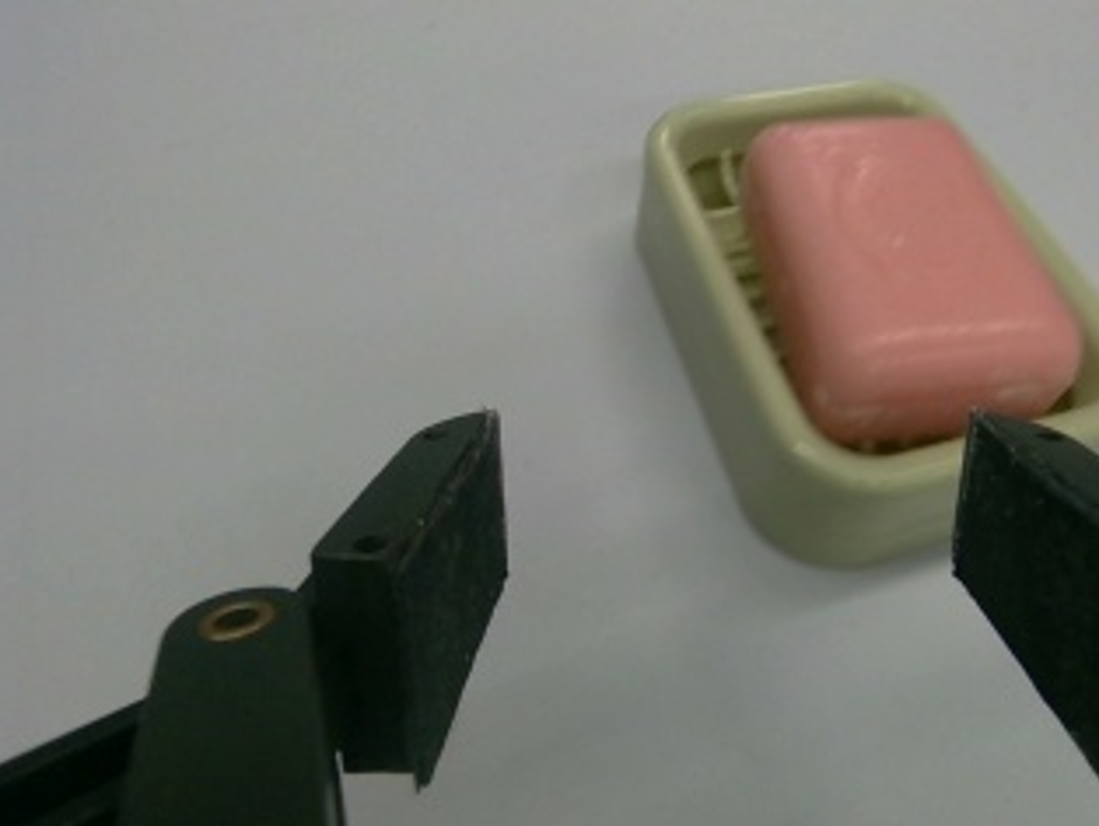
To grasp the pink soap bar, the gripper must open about 5.4 centimeters.
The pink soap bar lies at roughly 14.4 centimeters from the camera.
